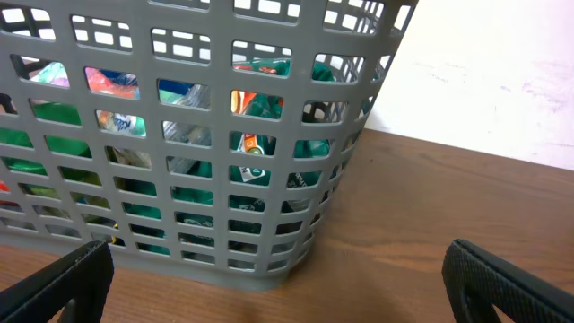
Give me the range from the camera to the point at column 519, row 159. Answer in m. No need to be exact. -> 0.58 metres
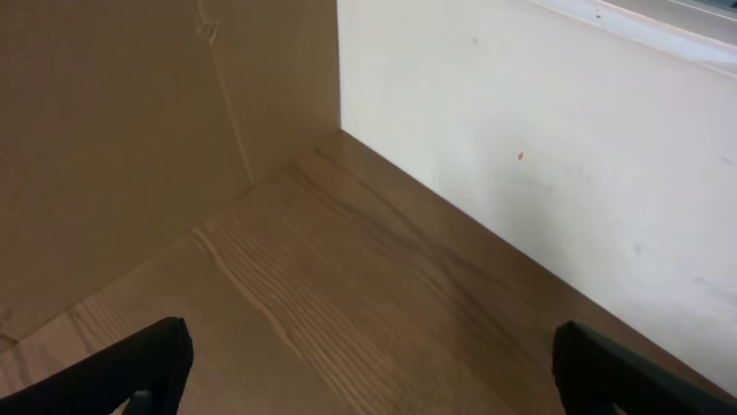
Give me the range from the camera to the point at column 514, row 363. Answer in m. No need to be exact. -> 0.50 metres
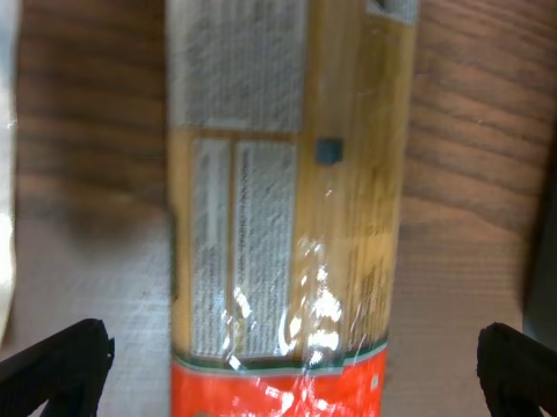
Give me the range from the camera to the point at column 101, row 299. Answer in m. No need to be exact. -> 0.15 metres
